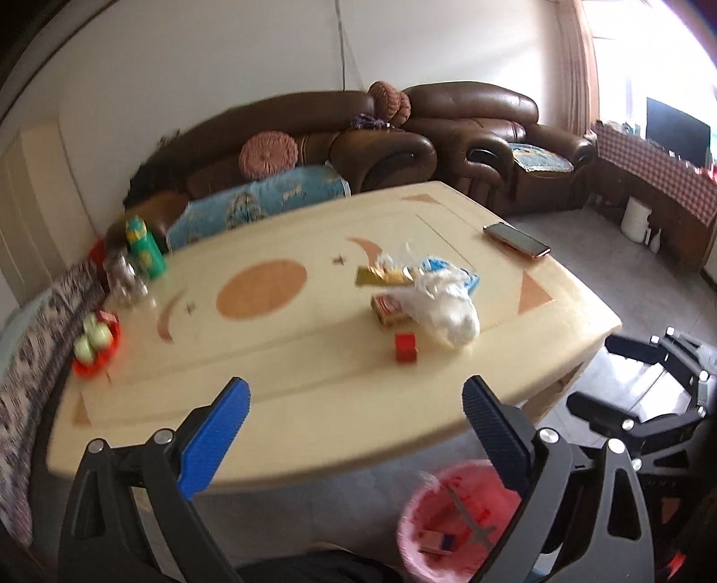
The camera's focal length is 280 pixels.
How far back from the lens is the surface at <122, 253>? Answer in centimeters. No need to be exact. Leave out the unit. 56
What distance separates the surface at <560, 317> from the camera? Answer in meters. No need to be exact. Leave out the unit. 0.38
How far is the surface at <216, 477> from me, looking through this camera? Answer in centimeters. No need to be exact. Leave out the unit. 28
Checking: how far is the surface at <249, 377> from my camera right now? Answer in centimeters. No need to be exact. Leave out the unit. 39
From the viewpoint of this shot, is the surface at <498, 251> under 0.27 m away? Nope.
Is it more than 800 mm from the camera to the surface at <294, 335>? Nope.
